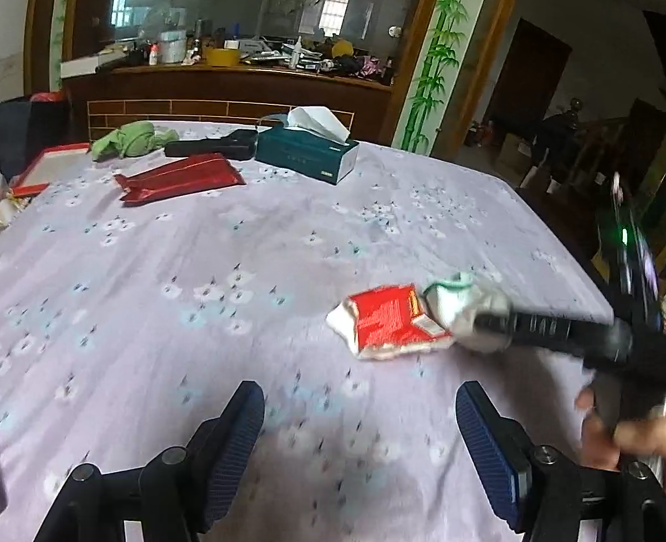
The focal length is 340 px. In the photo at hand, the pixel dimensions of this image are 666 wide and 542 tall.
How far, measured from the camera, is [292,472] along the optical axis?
0.18m

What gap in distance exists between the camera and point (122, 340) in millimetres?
232

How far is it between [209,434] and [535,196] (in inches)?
138.01

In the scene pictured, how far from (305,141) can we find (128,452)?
455mm

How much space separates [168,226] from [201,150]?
0.646 feet

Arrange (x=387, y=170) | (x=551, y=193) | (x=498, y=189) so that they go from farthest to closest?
(x=551, y=193), (x=498, y=189), (x=387, y=170)

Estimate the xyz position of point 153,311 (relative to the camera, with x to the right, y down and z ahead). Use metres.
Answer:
(-0.154, 0.032, 0.261)

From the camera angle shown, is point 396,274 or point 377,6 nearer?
point 396,274

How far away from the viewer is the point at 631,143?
7.116 ft

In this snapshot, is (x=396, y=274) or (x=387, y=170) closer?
(x=396, y=274)

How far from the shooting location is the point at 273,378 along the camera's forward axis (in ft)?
0.78

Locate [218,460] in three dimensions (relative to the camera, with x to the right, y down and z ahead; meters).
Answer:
(-0.030, 0.047, 0.073)

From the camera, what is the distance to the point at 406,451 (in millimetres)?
208

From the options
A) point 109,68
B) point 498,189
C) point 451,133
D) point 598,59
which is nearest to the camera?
point 498,189

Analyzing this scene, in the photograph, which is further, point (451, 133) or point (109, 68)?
point (451, 133)

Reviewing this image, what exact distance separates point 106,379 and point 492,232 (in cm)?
53.6

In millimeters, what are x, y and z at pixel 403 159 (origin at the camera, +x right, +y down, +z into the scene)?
(140, -231, 666)

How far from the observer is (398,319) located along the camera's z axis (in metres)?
0.28

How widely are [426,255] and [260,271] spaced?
19.9 cm

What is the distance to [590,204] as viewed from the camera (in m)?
2.42

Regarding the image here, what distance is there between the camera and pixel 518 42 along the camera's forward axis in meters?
3.38

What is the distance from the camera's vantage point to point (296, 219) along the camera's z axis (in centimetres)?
40.8

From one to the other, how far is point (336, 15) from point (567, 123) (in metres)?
2.56
